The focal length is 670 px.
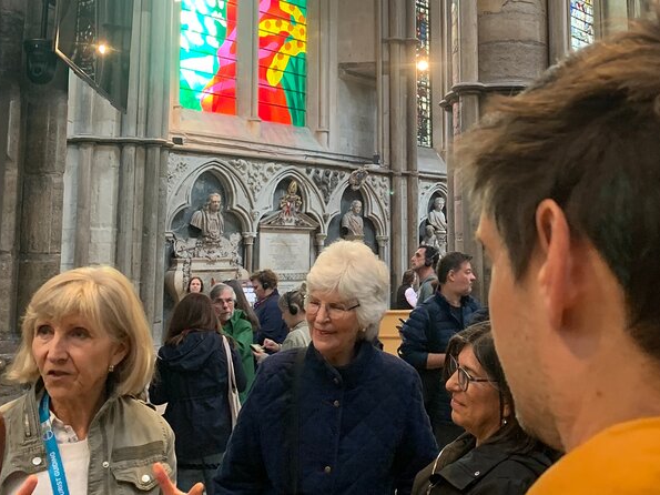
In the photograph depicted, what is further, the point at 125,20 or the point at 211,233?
the point at 211,233

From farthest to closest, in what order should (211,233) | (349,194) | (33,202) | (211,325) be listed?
(349,194)
(211,233)
(33,202)
(211,325)

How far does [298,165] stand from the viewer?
40.7ft

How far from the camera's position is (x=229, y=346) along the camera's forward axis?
11.1 ft

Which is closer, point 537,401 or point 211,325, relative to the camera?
point 537,401

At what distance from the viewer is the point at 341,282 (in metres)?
1.95

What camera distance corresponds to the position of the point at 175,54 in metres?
11.5

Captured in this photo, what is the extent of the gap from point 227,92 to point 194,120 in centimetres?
114

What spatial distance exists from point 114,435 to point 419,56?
14621 millimetres

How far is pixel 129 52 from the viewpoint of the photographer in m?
4.78

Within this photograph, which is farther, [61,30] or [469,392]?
[61,30]

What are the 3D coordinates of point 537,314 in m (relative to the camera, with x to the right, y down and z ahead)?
(0.17, 0.06, 0.56)

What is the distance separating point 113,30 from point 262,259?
24.9ft

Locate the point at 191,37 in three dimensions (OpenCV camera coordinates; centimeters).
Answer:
(-244, -370, 1186)

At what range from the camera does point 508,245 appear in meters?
0.59

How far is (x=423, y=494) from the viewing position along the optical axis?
154 centimetres

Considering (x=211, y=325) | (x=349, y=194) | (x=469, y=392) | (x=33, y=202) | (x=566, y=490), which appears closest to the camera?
(x=566, y=490)

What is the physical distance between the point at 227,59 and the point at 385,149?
12.0 feet

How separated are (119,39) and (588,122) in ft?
14.7

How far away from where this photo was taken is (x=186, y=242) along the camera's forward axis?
1078cm

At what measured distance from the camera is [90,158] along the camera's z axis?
9.24 meters

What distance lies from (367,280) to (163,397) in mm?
1701

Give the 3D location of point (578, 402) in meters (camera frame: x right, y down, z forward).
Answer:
(0.20, 0.13, 0.54)
